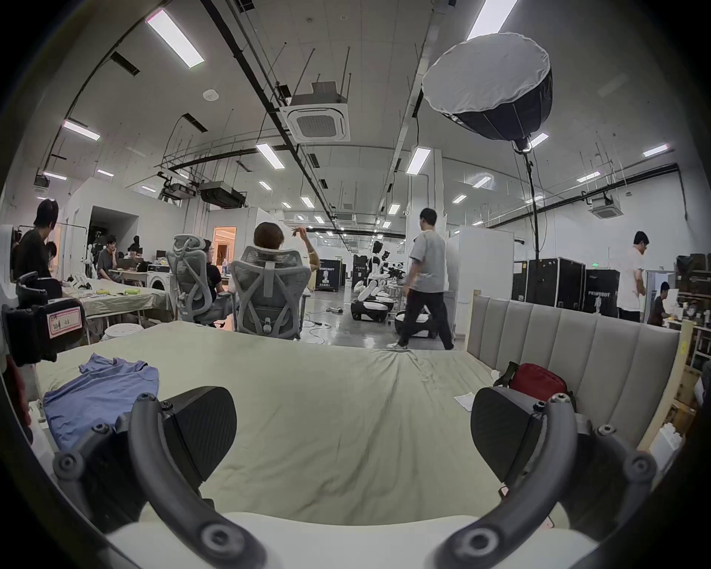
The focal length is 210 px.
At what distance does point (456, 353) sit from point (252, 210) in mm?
7428

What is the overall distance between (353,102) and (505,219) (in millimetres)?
6992

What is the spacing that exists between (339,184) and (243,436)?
8.47m

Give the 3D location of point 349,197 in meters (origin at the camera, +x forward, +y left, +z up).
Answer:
(7.940, 0.258, 3.475)

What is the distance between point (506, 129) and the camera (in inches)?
28.26

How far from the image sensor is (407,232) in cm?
607.1

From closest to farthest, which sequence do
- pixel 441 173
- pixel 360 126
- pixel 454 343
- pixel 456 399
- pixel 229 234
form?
pixel 456 399, pixel 454 343, pixel 360 126, pixel 441 173, pixel 229 234

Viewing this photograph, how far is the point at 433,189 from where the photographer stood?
572.4cm

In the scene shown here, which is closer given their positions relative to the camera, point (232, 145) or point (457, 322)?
point (457, 322)

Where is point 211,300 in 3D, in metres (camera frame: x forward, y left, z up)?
(1.642, 1.318, -0.144)

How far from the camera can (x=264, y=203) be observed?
287.45 inches

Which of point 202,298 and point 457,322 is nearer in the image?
point 202,298

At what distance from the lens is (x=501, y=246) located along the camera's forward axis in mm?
2827

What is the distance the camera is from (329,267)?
7512 millimetres

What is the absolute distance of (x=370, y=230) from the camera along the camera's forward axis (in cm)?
800.6

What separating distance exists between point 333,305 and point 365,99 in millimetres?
5242

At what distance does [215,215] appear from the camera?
21.013ft

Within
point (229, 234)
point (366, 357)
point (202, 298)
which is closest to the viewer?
point (366, 357)

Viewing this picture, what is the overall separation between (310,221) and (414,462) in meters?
8.41

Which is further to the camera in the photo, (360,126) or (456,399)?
(360,126)

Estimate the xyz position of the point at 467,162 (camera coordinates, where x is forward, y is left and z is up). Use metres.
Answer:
(5.793, -3.829, 4.187)

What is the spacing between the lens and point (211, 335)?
3.444 ft

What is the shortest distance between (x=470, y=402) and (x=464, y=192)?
7.93 m
